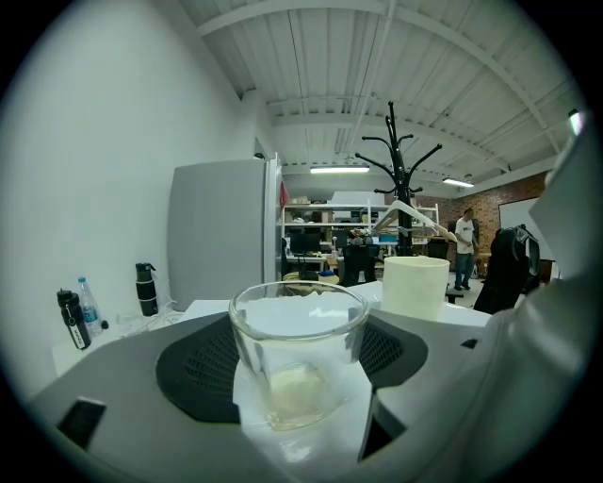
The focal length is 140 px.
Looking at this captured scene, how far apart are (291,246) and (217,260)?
2429mm

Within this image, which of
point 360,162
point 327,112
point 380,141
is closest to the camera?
point 327,112

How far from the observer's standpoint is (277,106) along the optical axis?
1.573 metres

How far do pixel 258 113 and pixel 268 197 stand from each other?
141.9 centimetres

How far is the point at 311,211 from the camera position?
3.568 meters

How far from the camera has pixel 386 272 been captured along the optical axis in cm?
15.6

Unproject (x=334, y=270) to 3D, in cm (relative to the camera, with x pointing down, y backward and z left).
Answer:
(50.1, -213.4, -56.2)

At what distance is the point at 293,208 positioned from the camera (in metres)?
3.419

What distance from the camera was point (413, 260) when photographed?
0.178 m

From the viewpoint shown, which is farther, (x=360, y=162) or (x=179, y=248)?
(x=360, y=162)

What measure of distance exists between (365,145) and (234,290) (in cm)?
317.6

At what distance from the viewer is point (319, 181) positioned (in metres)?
3.524

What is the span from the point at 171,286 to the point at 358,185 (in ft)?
12.994

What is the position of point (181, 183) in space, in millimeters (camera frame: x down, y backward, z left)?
(-269, -562, 574)

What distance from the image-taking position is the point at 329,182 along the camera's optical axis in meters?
3.495

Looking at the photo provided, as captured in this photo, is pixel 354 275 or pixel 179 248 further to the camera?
pixel 354 275

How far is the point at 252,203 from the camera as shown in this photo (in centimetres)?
58.0

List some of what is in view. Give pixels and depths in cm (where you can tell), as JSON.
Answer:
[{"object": "grey cabinet", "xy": [221, 231], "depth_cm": 57.8}, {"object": "coat rack", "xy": [400, 152]}, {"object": "cup", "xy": [297, 354], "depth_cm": 4.9}]
